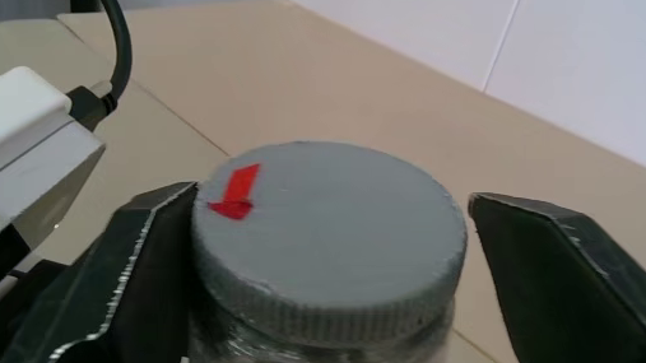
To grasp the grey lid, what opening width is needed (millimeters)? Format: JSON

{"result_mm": 42}

